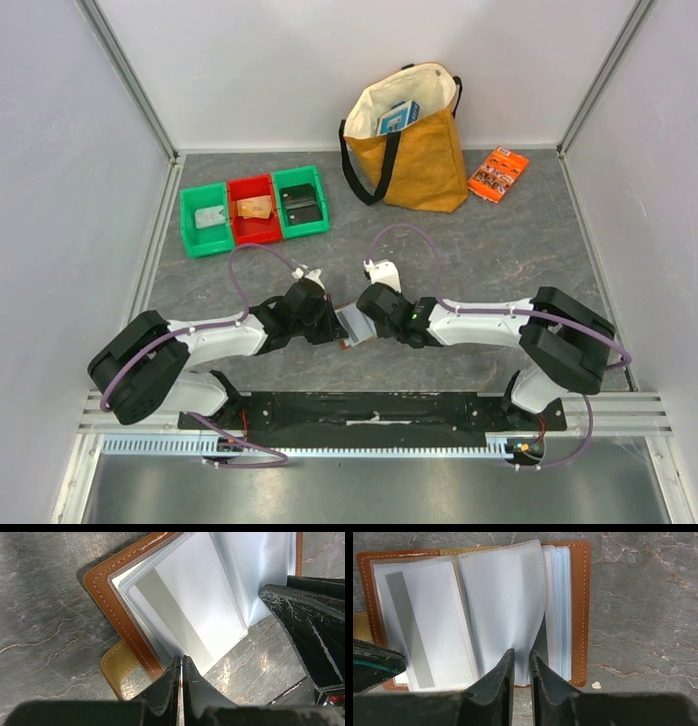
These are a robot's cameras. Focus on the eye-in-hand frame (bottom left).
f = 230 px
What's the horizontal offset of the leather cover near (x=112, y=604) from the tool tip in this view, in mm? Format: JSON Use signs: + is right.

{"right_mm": -33}

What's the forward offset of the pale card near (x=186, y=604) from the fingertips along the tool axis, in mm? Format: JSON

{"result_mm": 19}

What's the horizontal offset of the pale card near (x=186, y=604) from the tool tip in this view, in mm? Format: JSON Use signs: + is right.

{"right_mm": 4}

